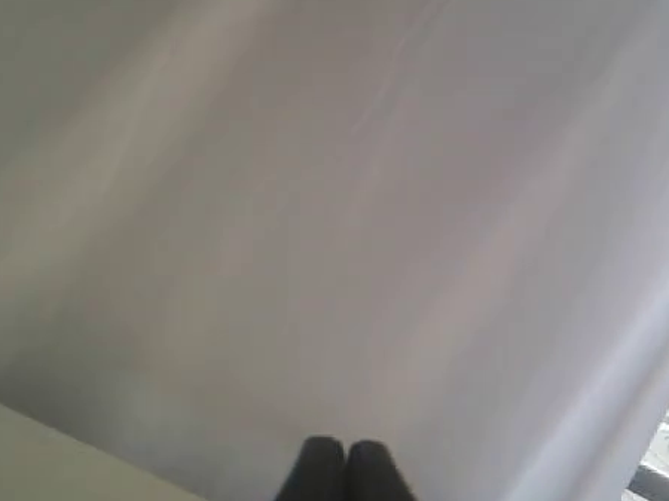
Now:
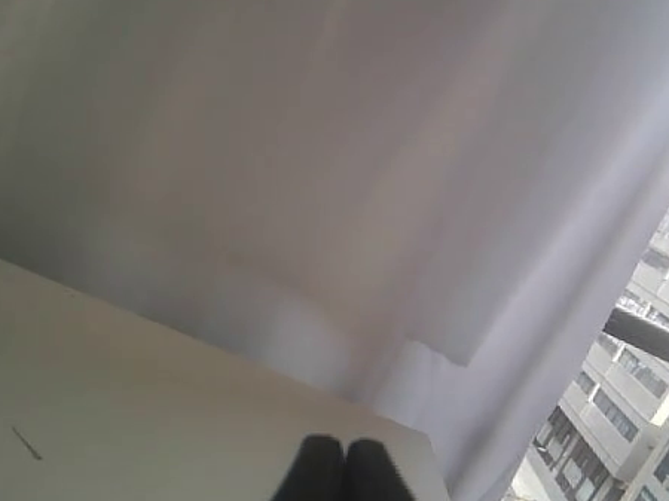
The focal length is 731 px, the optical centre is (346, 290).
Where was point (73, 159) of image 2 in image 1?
[111, 318]
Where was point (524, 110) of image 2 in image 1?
[535, 293]
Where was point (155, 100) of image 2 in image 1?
[191, 268]
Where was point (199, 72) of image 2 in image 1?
[234, 245]
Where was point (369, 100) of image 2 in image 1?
[389, 276]
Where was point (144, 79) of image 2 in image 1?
[183, 250]
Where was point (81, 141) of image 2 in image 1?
[120, 302]
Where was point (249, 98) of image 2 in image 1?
[277, 270]
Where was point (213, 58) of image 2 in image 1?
[247, 234]
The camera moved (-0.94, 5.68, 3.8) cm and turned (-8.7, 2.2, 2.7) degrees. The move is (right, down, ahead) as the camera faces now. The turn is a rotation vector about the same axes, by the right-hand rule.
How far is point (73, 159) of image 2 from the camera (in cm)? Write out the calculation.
In image 1: (111, 318)
Lens distortion: small
Corrected for the turn = (111, 318) rotated by (8.7, -2.2, -2.7) degrees = (77, 218)
Disparity in y = 218 - 159 = 59 px
Pixels from centre = 218 - 290 = -72 px
Depth = (focal length · move down - pixels from centre · move ahead) / disparity = (731 · 5.68 - (-72) · 3.8) / 59 = (4152.08 - (-273.6)) / 59 = 4425.68 / 59 = 75.0 cm
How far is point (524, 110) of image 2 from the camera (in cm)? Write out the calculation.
In image 1: (535, 293)
Lens distortion: small
Corrected for the turn = (535, 293) rotated by (8.7, -2.2, -2.7) degrees = (505, 173)
Disparity in y = 173 - 110 = 63 px
Pixels from centre = 173 - 290 = -117 px
Depth = (focal length · move down - pixels from centre · move ahead) / disparity = (731 · 5.68 - (-117) · 3.8) / 63 = (4152.08 - (-444.6)) / 63 = 4596.68 / 63 = 73.0 cm
